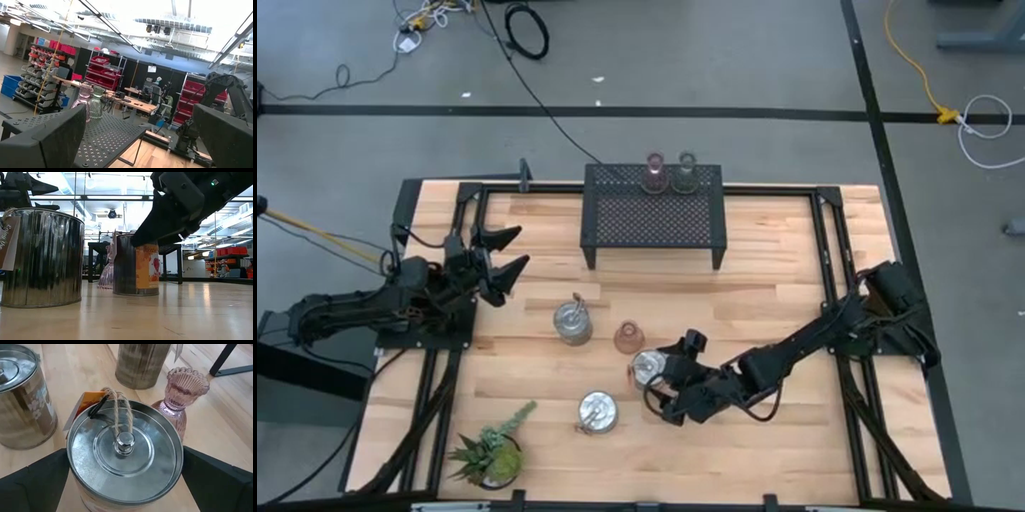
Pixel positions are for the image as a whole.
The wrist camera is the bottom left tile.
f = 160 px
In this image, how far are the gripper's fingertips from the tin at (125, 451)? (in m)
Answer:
0.010 m.
